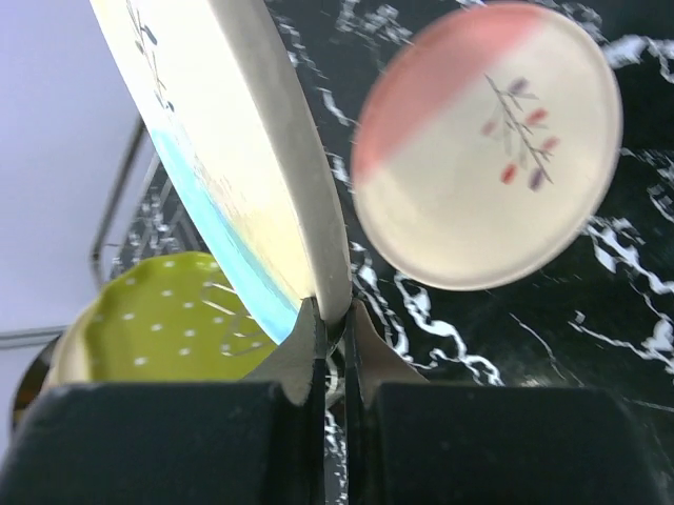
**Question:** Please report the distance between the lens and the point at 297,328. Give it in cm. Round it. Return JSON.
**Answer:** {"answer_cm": 11}

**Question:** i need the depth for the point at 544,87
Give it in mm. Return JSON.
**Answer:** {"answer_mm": 272}

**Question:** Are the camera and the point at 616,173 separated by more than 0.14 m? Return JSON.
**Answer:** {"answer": true}

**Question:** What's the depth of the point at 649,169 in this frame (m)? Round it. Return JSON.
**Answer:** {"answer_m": 0.24}

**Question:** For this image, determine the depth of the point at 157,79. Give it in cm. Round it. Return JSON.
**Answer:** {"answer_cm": 18}

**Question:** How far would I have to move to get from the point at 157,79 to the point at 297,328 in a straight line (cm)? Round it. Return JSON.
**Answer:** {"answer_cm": 14}

